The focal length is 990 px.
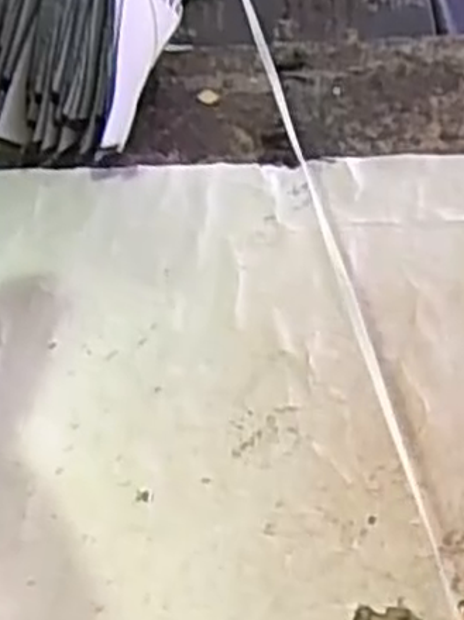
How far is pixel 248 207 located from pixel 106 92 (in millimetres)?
77

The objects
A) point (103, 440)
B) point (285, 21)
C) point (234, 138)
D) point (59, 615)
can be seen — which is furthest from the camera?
point (285, 21)

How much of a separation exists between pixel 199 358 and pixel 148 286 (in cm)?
4.3

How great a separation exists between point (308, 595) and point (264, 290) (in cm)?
12.7

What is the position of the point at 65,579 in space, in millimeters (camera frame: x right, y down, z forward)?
(-54, 88, 319)

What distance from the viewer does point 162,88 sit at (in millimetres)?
485

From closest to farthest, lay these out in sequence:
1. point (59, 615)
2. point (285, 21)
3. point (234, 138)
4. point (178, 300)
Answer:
point (59, 615), point (178, 300), point (234, 138), point (285, 21)

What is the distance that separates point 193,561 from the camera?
0.322 m

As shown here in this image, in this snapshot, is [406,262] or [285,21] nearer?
[406,262]

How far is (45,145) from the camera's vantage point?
437 mm

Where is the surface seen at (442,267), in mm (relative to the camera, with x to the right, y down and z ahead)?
(83, -17, 398)

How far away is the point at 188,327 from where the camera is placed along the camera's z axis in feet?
1.269

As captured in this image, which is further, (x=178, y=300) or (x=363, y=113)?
(x=363, y=113)

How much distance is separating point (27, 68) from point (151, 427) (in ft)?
0.559

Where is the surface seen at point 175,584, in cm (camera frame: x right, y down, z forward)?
(-1.8, 8.8, 31.7)

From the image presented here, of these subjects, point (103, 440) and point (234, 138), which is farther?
point (234, 138)

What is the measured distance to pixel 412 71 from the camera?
1.580 ft

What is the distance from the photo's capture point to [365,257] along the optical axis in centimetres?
40.5

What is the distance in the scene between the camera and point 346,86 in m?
0.476

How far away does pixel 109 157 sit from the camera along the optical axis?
17.59 inches

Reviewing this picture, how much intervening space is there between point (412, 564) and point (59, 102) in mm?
237

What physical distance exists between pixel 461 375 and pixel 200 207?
133 millimetres

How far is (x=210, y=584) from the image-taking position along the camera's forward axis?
1.039 feet
